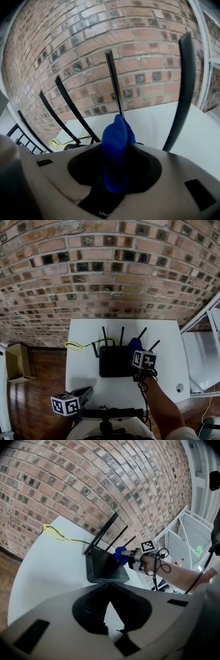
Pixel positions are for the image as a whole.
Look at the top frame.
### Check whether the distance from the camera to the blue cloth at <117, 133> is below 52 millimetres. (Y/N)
N

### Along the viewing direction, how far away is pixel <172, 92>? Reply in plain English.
It's about 249 millimetres away.

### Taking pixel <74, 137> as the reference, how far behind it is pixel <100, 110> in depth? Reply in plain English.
Close to 174 millimetres.

